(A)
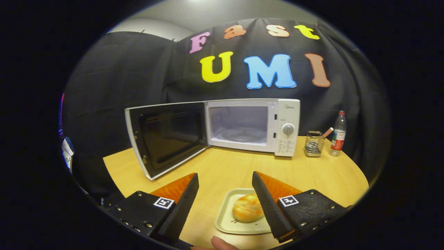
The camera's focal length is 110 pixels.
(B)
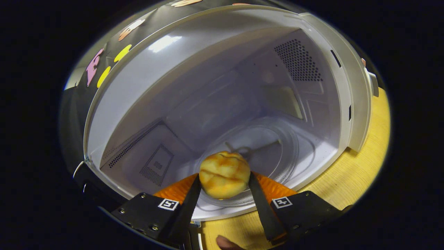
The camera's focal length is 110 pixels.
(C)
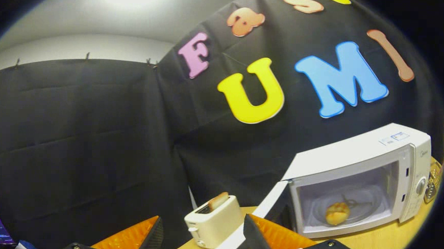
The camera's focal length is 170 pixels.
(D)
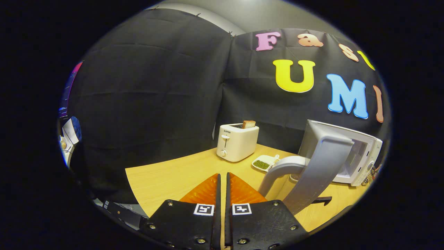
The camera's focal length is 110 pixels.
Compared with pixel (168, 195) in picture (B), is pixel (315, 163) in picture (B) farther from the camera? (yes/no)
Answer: yes
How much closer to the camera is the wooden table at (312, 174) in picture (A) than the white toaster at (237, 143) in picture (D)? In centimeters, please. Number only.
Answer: 19.2
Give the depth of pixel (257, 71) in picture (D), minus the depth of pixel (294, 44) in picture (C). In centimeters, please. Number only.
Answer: 14.1
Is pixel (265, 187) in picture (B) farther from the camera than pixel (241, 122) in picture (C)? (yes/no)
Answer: no
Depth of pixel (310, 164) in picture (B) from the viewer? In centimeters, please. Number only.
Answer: 10.2
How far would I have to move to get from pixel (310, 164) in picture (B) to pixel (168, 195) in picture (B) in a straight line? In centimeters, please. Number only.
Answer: 15.7
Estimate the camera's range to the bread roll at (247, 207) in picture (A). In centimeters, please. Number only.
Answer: 13.9
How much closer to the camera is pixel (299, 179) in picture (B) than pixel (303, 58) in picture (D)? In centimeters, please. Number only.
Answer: 40.3
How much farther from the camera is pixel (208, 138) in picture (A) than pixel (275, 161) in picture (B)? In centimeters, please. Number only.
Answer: 37.4
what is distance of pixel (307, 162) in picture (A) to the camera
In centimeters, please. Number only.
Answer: 31.5
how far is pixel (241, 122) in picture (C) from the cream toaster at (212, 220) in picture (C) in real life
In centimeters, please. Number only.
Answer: 51.8
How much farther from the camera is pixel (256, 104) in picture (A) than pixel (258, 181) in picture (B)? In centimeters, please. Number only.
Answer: 27.8
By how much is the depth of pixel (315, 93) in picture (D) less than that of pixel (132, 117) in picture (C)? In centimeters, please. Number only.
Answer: 37.6
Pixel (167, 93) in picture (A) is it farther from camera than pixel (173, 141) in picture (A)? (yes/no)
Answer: yes
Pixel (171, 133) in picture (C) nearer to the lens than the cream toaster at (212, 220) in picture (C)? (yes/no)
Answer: no
